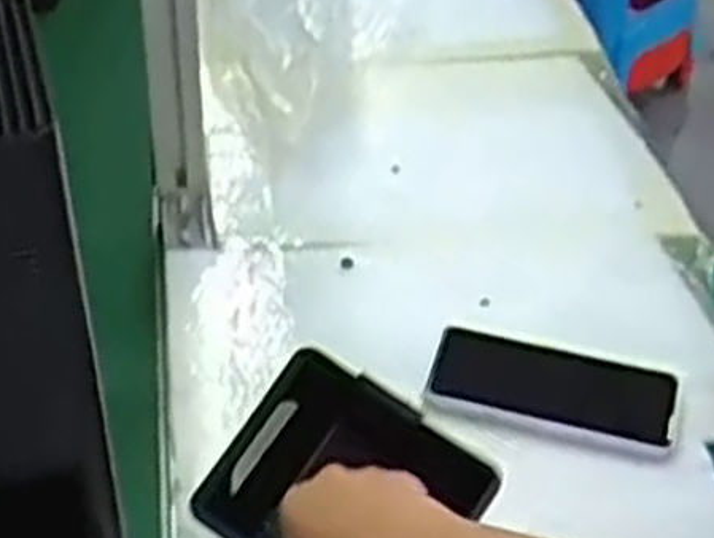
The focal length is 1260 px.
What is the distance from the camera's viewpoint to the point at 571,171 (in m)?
1.042

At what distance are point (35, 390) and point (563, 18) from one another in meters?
0.872

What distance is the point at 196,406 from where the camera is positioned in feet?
2.723

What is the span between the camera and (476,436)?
0.818 meters

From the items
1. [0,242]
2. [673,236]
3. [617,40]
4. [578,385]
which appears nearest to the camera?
[0,242]

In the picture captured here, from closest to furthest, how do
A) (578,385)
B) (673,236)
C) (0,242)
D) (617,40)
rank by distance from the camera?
1. (0,242)
2. (578,385)
3. (673,236)
4. (617,40)

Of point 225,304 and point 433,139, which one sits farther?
point 433,139

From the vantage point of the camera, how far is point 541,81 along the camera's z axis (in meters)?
1.146

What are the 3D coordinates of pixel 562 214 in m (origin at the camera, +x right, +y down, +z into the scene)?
(0.160, -0.043, 1.012)

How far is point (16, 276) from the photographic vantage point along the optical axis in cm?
51.8

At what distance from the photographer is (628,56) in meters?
2.518

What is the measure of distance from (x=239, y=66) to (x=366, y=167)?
143 mm

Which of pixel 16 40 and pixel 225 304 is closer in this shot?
pixel 16 40

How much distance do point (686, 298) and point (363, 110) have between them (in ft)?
1.108

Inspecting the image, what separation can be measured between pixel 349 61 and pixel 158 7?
12.47 inches

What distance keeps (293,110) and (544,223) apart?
23.2 centimetres

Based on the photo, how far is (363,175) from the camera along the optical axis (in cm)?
106.8

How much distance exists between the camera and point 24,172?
493 mm

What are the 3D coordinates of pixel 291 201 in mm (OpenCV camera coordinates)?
(-56, -58, 1080)

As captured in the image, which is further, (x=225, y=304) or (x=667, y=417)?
(x=225, y=304)

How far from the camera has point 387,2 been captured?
1.287 m

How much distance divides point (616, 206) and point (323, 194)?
0.779ft

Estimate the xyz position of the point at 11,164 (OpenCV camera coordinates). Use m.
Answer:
(-0.135, -0.041, 0.486)
